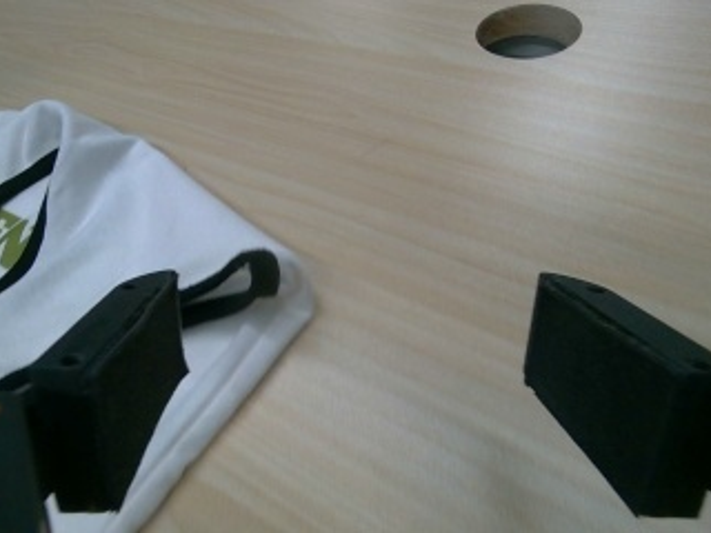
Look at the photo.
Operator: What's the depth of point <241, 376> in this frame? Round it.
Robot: Looks like 16 centimeters.
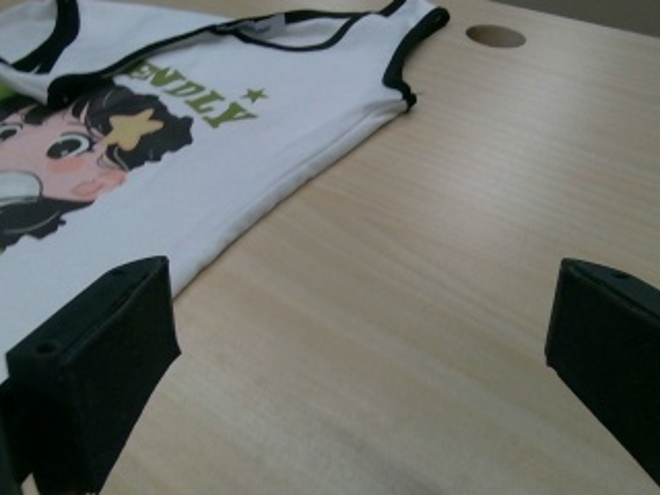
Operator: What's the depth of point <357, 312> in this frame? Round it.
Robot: Looks like 18 centimeters.
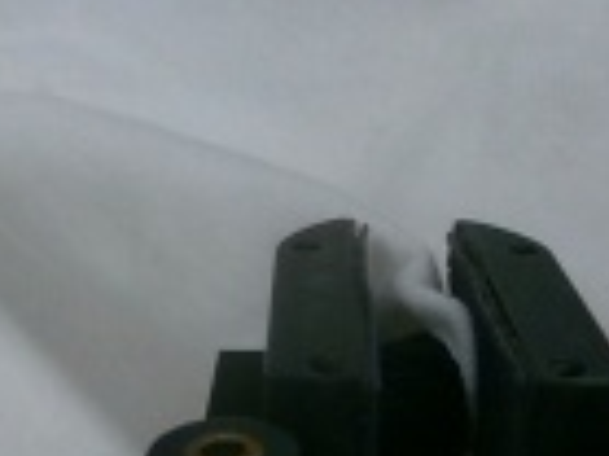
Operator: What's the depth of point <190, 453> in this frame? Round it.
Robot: Looks like 7 centimeters.
